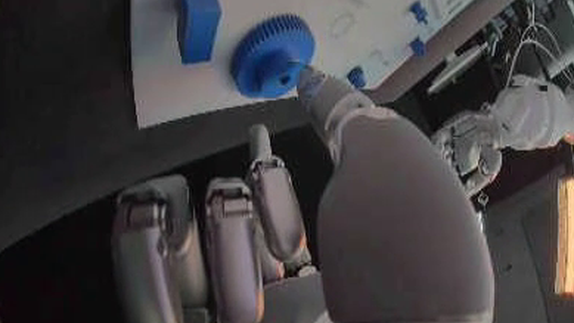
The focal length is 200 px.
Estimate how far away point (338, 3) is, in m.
0.132
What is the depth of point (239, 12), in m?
0.095
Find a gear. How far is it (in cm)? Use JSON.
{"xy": [272, 56], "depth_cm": 11.8}
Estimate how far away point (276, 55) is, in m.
0.118
